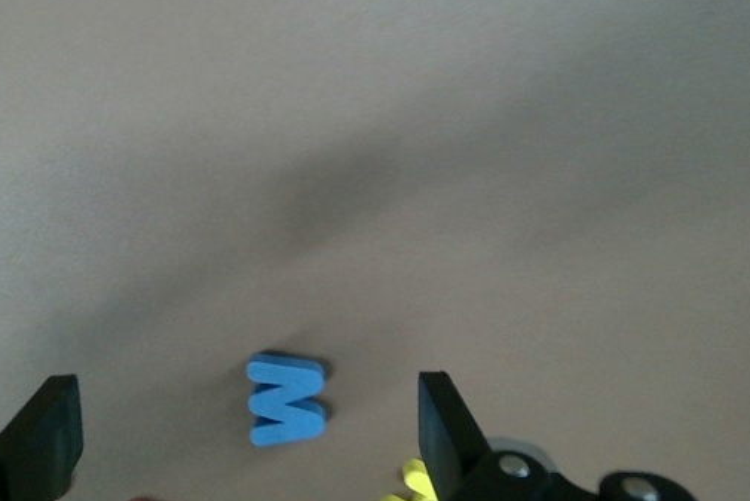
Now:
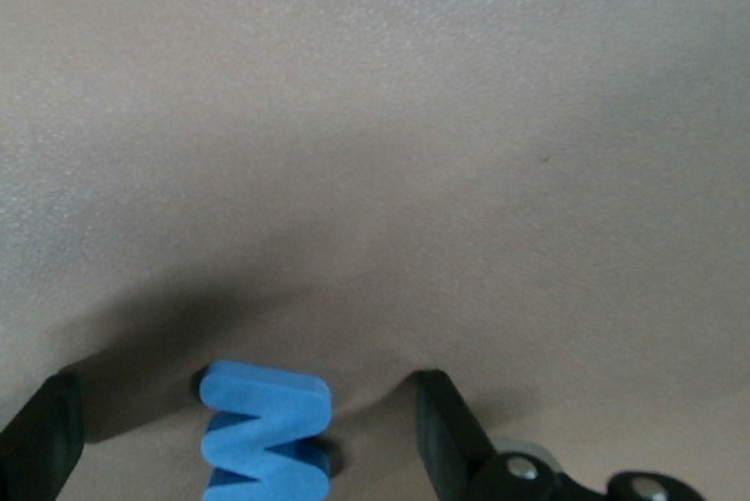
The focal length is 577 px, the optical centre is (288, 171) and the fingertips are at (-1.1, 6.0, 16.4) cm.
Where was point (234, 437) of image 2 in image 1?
[267, 397]
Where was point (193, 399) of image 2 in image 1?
[243, 375]
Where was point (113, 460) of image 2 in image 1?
[182, 403]
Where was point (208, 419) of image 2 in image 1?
[252, 387]
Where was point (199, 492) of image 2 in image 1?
[248, 430]
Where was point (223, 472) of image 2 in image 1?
[261, 418]
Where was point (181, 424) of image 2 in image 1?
[236, 388]
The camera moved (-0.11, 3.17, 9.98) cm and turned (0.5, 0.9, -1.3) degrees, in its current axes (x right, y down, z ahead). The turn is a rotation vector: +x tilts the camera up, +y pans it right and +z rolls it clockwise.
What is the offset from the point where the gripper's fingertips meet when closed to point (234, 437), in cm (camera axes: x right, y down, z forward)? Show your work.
Match in image 1: (267, 397)
Lens distortion: small
Corrected for the turn = (267, 397) rotated by (-0.5, -0.9, 1.3) degrees = (253, 402)
Disparity in y = 402 - 437 = -35 px
Pixels from centre = 402 - 171 = 231 px
Depth = (focal length * move down - pixels from centre * move ahead) / disparity = (577 * 3.17 - 231 * 9.98) / (-35) = (1829.09 - 2305.38) / (-35) = -476.29 / (-35) = 13.6 cm
Right of the camera = (x - centre x) * depth / focal length = (234 - 288) * 13.6 / 577 = -1.3 cm
Down from the camera = (y - centre y) * depth / focal length = (437 - 171) * 13.6 / 577 = 6.3 cm
Offset = (right, down, depth) - fingertips = (-1.3, 6.3, 13.6) - (-1.1, 6.0, 16.4) = (-0.2, 0.3, -2.8) cm
Is that point where the fingertips would close? maybe
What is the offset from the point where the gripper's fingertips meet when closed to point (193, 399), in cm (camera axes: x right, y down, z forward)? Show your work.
Match in image 1: (243, 375)
Lens distortion: small
Corrected for the turn = (243, 375) rotated by (-0.5, -0.9, 1.3) degrees = (229, 380)
Disparity in x = 229 - 193 = 36 px
Pixels from centre = 229 - 288 = -59 px
Depth = (focal length * move right - pixels from centre * move ahead) / disparity = (577 * (-0.11) - (-59) * 9.98) / 36 = (-63.47 - (-588.82)) / 36 = 525.35 / 36 = 14.6 cm
Right of the camera = (x - centre x) * depth / focal length = (193 - 288) * 14.6 / 577 = -2.4 cm
Down from the camera = (y - centre y) * depth / focal length = (399 - 171) * 14.6 / 577 = 5.8 cm
Offset = (right, down, depth) - fingertips = (-2.4, 5.8, 14.6) - (-1.1, 6.0, 16.4) = (-1.3, -0.2, -1.8) cm
Is that point where the fingertips would close? yes
